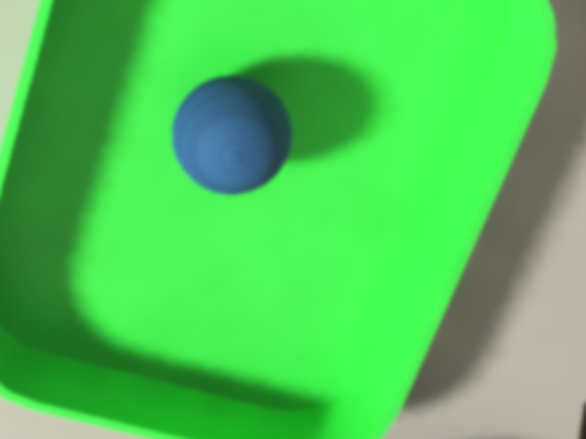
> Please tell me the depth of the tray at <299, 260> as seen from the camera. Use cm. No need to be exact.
Roughly 40 cm.
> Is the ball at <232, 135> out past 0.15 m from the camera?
Yes.
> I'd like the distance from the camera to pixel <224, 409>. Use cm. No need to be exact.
Roughly 41 cm.
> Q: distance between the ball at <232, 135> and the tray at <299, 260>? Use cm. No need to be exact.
Roughly 8 cm.
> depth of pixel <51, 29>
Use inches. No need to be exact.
Roughly 14 in.
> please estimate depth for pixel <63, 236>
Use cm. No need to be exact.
Roughly 38 cm.
